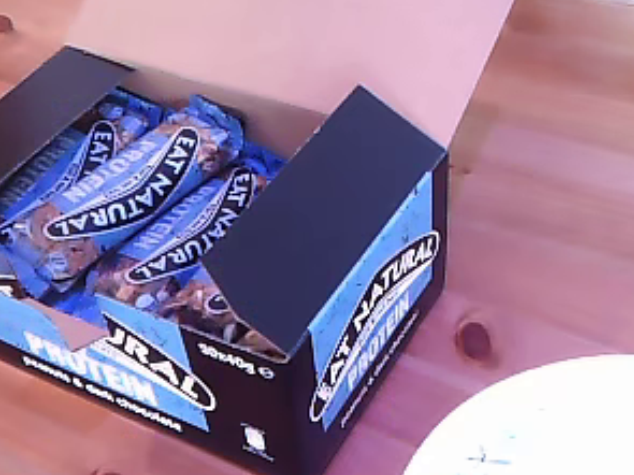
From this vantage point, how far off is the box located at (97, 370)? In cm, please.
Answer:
About 43.4 centimeters.
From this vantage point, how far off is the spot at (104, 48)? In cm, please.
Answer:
About 52.8 centimeters.
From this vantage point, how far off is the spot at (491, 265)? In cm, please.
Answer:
About 49.8 centimeters.
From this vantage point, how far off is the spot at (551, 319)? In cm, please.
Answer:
About 46.7 centimeters.
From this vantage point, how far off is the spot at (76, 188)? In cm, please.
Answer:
About 46.3 centimeters.
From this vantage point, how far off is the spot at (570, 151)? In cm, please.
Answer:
About 55.8 centimeters.
